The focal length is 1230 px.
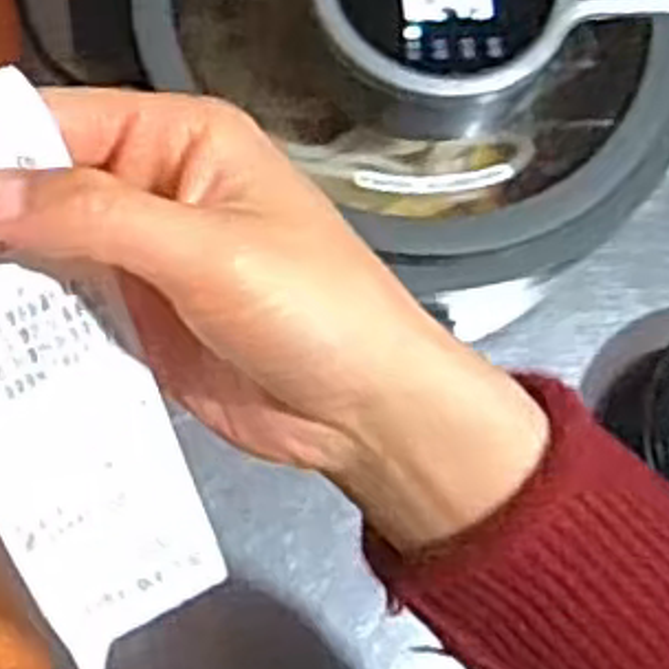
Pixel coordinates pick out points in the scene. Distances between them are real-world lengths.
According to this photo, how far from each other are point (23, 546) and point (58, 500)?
0.01 metres

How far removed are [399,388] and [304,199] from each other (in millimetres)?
54

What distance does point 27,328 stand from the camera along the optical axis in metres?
0.30

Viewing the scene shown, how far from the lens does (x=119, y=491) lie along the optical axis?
12.93 inches

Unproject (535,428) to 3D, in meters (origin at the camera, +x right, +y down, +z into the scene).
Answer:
(0.053, 0.024, 0.336)

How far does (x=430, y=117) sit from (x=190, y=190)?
33.4 cm

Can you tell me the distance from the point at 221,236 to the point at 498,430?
0.322ft

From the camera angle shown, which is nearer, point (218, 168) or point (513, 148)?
point (218, 168)

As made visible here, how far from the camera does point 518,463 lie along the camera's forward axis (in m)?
0.33

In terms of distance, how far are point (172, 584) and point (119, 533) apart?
0.93 inches

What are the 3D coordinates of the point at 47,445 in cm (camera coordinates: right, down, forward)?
(-7.4, 2.8, 31.2)

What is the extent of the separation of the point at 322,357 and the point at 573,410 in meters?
0.08

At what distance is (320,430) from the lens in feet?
1.03

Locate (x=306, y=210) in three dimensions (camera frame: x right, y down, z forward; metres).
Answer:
(-0.007, -0.031, 0.300)

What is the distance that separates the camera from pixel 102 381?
1.033 feet

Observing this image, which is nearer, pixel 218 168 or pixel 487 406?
pixel 218 168

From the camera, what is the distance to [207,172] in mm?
293

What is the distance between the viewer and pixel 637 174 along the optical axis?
619 mm

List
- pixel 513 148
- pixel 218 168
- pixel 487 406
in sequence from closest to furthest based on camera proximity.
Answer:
pixel 218 168, pixel 487 406, pixel 513 148

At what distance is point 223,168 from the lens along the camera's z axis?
294mm

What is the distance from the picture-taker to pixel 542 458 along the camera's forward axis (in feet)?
1.10

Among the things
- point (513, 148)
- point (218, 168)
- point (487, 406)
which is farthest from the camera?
point (513, 148)

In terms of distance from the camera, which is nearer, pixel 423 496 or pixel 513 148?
pixel 423 496
